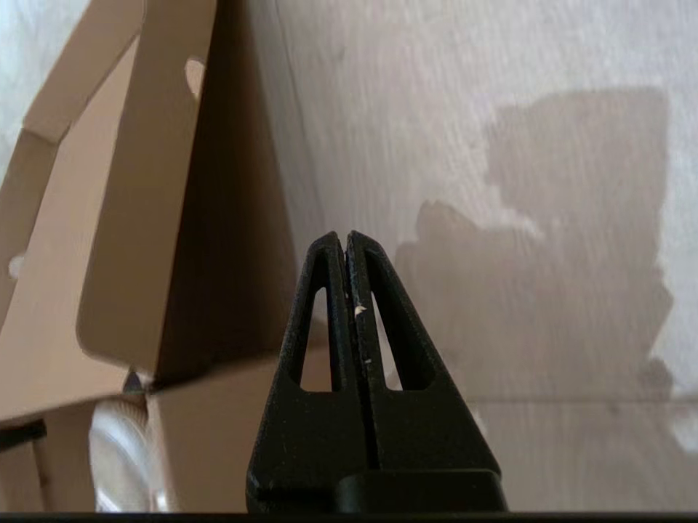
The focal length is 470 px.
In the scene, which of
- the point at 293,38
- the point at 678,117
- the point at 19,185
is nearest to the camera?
the point at 678,117

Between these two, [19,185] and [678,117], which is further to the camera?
[19,185]

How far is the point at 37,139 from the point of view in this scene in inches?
16.97

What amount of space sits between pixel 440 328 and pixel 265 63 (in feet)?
0.59

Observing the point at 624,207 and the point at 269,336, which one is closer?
the point at 624,207

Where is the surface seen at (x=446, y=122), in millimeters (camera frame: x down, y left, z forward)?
(-60, -42, 205)

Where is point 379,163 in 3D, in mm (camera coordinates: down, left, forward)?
(-47, -15, 227)

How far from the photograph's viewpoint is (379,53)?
0.725ft

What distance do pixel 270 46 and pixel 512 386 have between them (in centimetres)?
21.8

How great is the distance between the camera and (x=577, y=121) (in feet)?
0.58

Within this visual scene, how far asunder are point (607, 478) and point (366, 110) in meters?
0.19

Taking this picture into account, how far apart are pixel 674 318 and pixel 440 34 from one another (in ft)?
0.47

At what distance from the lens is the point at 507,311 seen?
0.20 m

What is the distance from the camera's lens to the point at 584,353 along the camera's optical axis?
0.18 metres

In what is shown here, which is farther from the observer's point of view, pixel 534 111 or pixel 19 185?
pixel 19 185

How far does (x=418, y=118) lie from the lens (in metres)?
0.21

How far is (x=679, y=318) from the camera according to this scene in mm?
165

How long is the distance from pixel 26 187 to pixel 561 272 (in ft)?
1.51

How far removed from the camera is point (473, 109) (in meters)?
0.20

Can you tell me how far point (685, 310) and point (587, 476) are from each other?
0.07 m

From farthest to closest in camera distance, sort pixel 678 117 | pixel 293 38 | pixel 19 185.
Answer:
pixel 19 185
pixel 293 38
pixel 678 117

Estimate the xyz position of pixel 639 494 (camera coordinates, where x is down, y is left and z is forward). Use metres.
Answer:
(0.085, -0.106, 0.177)

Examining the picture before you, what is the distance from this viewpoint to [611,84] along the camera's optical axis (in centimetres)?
16.9
